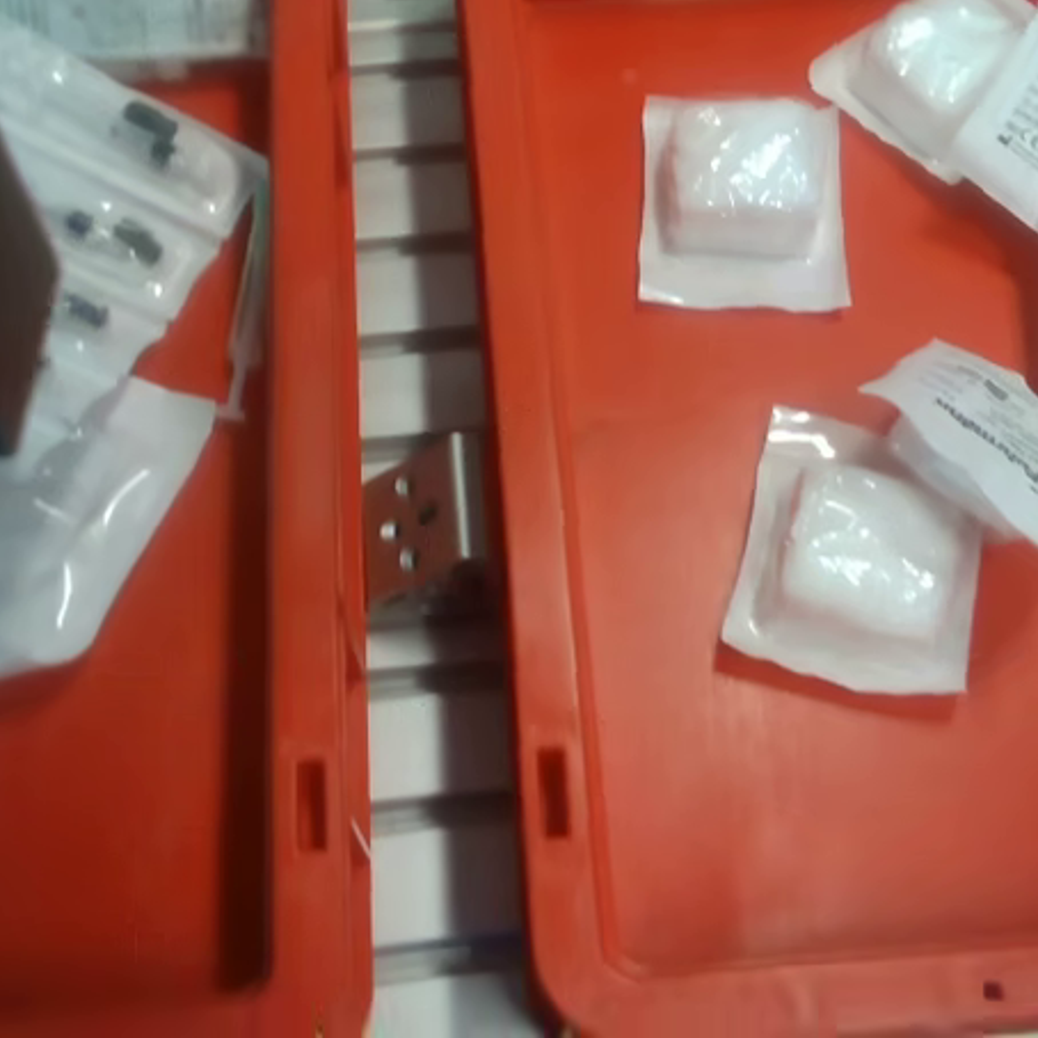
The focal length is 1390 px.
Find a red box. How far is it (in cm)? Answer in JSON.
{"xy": [728, 812], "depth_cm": 39.7}
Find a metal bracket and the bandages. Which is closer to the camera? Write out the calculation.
Metal bracket: at (426, 524), depth ~ 40.6 cm
Bandages: at (741, 179), depth ~ 46.3 cm
Compare the depths: 40.6 < 46.3
Answer: metal bracket
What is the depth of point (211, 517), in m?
0.433
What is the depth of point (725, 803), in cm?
39.8
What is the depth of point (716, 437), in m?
0.450
